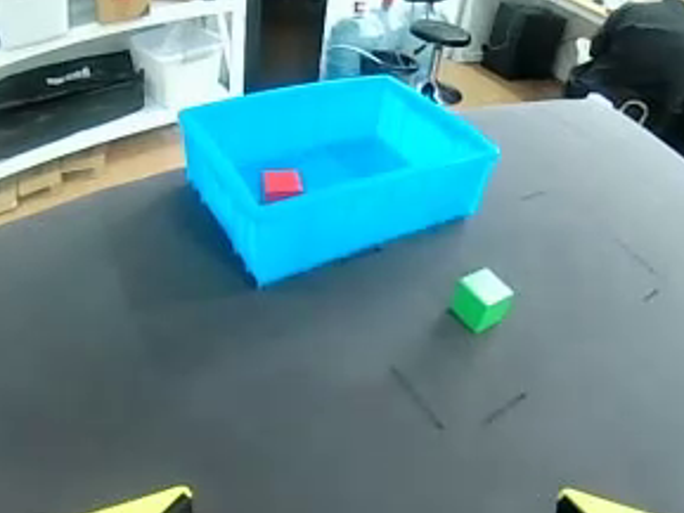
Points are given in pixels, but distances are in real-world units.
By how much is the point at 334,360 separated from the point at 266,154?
236 mm

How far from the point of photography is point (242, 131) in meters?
0.44

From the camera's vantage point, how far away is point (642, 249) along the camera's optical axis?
0.45 m

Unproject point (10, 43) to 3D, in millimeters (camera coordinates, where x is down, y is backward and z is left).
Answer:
(-689, -1190, 1022)

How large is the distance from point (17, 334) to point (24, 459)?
0.336ft

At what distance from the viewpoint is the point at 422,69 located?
2376 millimetres

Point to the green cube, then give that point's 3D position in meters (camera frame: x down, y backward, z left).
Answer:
(481, 299), at (0.028, -0.330, -0.095)

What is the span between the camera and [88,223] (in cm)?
39.6

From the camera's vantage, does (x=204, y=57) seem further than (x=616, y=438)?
Yes

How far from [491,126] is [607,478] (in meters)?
0.47

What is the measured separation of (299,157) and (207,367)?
0.25 meters

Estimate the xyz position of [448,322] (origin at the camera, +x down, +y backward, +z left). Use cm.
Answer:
(4.7, -34.8, -7.6)

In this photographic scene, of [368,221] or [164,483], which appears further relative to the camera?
[368,221]

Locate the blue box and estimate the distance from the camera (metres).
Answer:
(306, 221), 0.337 metres

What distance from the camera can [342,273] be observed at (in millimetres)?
375

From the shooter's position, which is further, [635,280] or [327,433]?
[635,280]

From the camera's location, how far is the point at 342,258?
387 millimetres

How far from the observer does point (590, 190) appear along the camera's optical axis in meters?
0.53

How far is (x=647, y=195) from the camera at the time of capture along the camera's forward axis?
0.55 meters
